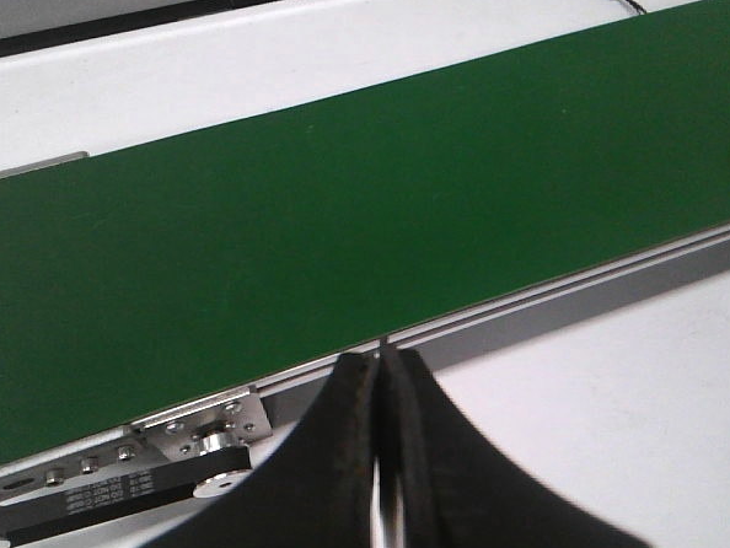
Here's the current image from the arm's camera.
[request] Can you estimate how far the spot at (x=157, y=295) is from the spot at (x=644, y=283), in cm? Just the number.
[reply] 27.0
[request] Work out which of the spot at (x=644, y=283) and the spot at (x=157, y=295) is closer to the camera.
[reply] spot at (x=157, y=295)
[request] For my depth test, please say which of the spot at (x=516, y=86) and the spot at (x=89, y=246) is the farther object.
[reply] spot at (x=516, y=86)
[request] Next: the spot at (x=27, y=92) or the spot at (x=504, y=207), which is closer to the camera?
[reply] spot at (x=504, y=207)
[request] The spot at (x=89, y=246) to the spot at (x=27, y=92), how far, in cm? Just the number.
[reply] 21.9
